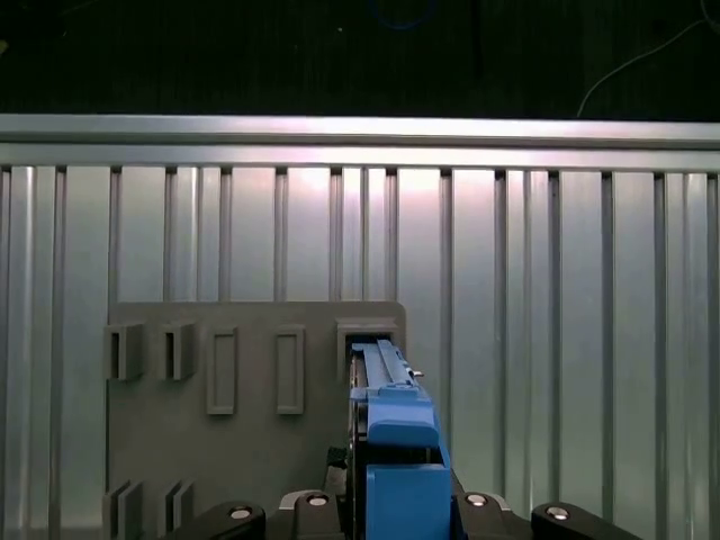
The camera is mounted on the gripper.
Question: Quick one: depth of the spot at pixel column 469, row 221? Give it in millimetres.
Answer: Roughly 321 millimetres.

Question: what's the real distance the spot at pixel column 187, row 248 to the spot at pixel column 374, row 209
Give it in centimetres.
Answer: approx 13.6 centimetres

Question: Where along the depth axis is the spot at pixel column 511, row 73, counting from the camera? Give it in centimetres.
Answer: I'd say 109.6 centimetres.

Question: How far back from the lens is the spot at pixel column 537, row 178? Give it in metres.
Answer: 0.322 metres or so.

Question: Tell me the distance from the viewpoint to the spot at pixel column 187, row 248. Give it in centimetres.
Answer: It's 31.5 centimetres away.

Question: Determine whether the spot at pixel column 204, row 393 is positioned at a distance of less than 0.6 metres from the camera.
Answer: yes

